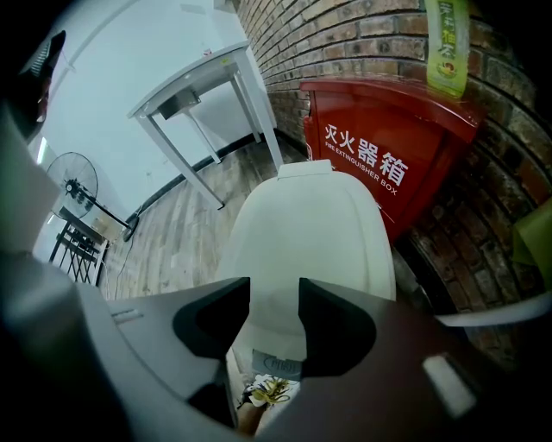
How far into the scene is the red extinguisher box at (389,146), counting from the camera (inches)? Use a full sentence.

The depth of the red extinguisher box at (389,146) is 5.7 in.

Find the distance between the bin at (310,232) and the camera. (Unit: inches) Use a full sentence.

From the viewpoint of this photo, the bin at (310,232) is 5.5 in away.

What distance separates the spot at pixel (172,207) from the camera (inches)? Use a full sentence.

The camera sees the spot at pixel (172,207) at a depth of 42.9 in.

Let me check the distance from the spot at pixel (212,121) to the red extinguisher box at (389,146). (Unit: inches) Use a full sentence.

The red extinguisher box at (389,146) lies at a distance from the spot at pixel (212,121) of about 58.6 in.

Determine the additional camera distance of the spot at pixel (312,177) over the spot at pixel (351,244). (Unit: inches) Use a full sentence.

Seen from the camera, the spot at pixel (312,177) lies further off than the spot at pixel (351,244) by about 1.9 in.

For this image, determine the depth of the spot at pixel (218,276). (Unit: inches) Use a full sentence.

The picture puts the spot at pixel (218,276) at a depth of 5.0 in.

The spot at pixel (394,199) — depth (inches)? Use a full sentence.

Seen from the camera, the spot at pixel (394,199) lies at a depth of 7.2 in.

